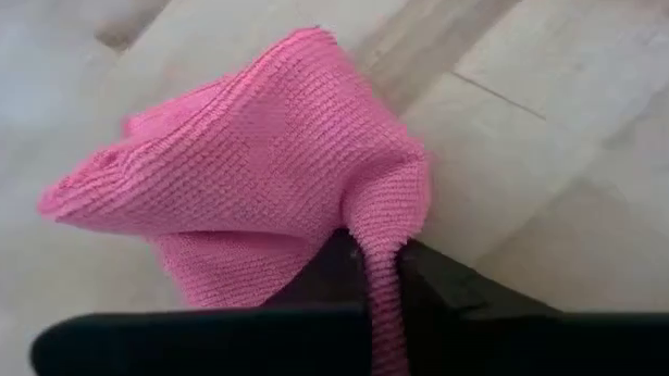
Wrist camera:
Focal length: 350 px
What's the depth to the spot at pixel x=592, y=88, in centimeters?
The depth of the spot at pixel x=592, y=88 is 8.5cm.
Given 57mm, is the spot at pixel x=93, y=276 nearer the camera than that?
no
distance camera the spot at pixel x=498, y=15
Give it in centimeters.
Measured from the camera, the spot at pixel x=498, y=15 is 9.2cm away.
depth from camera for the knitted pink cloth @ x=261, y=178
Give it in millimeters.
The range from the camera to the knitted pink cloth @ x=261, y=178 is 92mm.
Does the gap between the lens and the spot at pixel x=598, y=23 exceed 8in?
no
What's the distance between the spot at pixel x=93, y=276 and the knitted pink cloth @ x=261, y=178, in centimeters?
The distance from the spot at pixel x=93, y=276 to the knitted pink cloth @ x=261, y=178 is 7.0cm.
